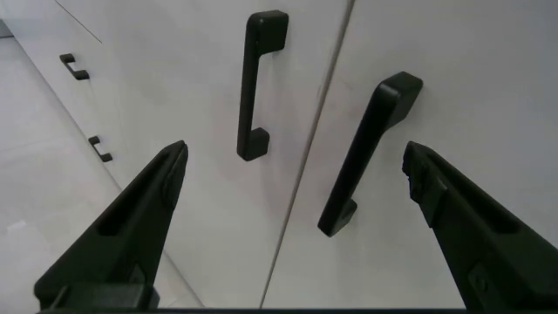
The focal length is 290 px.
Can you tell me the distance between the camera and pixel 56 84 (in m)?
0.93

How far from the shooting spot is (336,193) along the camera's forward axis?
0.469ft

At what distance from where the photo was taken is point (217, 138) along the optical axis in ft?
0.86

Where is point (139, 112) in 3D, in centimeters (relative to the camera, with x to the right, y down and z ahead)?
(-19.5, -6.5, 40.2)

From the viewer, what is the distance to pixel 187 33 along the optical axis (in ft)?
0.77

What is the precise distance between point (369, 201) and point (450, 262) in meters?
0.07

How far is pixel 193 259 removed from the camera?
47.7 cm

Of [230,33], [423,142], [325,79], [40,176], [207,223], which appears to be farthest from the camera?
[40,176]

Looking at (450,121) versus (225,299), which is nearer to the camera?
(450,121)

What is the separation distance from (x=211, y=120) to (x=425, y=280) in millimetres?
201

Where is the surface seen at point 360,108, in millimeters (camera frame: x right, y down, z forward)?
(42, -25, 143)

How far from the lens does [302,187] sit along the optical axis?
0.653 feet

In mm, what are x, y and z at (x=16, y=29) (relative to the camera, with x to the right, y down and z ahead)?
(-1020, -506, 1101)

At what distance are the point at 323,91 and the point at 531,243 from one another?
0.367ft

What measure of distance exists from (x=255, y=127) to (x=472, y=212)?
0.15m

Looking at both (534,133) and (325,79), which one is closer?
(534,133)

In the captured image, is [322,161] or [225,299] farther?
[225,299]

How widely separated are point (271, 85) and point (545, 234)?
0.15 m

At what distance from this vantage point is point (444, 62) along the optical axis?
108 mm

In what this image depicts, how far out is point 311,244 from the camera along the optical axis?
0.703 ft

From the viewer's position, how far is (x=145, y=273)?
0.08 meters

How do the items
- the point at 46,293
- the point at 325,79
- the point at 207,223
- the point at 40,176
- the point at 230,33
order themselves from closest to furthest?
the point at 46,293 < the point at 325,79 < the point at 230,33 < the point at 207,223 < the point at 40,176

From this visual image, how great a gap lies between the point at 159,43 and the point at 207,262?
0.30 m
